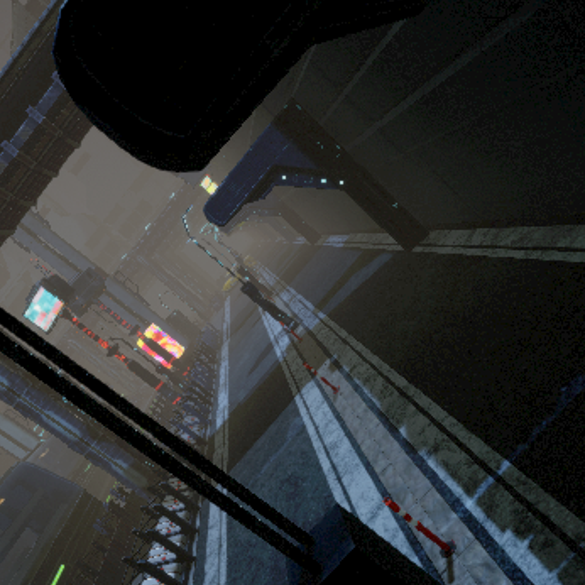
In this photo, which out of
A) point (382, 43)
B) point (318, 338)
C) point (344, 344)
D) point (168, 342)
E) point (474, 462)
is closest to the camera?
point (474, 462)

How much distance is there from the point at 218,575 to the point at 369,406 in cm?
444

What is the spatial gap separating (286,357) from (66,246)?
28.6 meters

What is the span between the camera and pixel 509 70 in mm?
6864

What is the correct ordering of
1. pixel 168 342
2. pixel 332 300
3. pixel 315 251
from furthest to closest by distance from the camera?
pixel 168 342
pixel 315 251
pixel 332 300

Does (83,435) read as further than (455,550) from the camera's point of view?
Yes

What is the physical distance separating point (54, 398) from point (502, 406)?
17477mm

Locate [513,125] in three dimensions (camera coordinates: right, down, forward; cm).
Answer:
(316, -229, 821)

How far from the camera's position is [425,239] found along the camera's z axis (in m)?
14.9

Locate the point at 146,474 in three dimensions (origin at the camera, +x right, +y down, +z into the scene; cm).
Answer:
(-548, 689, 1949)

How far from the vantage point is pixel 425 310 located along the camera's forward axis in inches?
441

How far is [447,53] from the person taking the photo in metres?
7.58

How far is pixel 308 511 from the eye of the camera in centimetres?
884

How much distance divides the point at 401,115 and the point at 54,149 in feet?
43.6

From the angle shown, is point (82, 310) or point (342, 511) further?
point (82, 310)

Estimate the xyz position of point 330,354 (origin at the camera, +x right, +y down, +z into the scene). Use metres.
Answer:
(1.04, 1.74, 14.49)

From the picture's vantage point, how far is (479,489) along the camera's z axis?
19.4 ft

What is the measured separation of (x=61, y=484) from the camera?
67.2 feet

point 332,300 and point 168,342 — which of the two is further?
point 168,342

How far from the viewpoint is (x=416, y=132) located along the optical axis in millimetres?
10339

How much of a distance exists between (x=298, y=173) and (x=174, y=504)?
31.1 ft

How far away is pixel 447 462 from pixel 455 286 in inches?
188

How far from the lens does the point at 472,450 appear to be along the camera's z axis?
655cm
